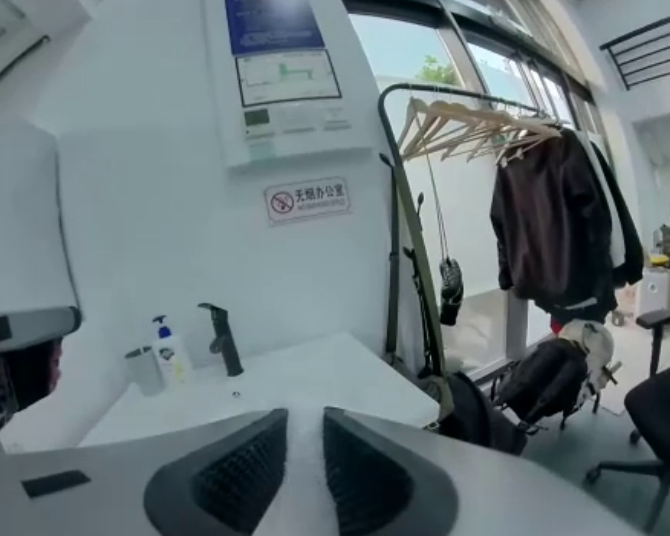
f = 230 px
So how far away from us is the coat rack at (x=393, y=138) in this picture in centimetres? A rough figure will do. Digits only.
67
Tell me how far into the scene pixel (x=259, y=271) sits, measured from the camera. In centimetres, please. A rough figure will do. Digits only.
65
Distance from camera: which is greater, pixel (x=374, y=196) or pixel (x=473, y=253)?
pixel (x=473, y=253)
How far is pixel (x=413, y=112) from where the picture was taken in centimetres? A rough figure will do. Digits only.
70
